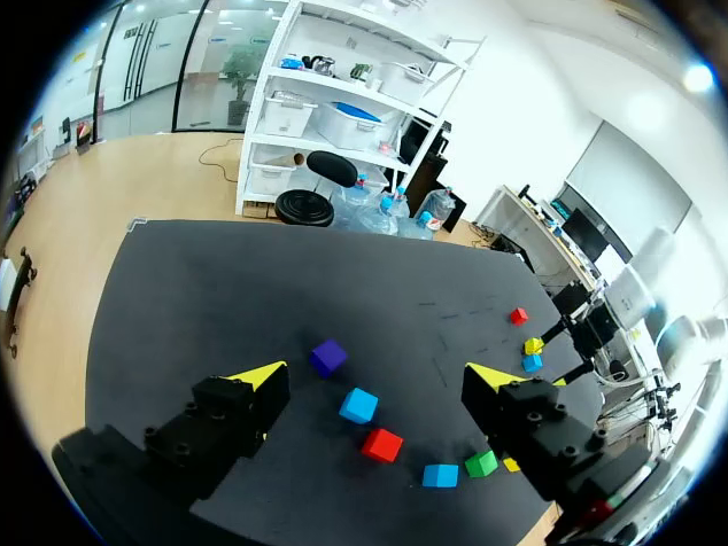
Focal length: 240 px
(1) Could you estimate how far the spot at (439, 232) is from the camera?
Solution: About 2.23 m from the camera.
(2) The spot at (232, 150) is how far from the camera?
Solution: I'd say 1.99 m.
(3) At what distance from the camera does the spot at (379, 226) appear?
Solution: Its depth is about 1.28 m.
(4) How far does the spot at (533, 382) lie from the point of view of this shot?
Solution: Its depth is about 0.06 m.
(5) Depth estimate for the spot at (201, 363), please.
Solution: The camera is 0.21 m from the spot at (201, 363).
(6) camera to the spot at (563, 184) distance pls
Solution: The depth is 2.39 m.
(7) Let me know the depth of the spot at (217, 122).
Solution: Its depth is about 2.19 m.
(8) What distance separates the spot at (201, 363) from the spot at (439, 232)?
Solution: Roughly 2.26 m in a straight line.
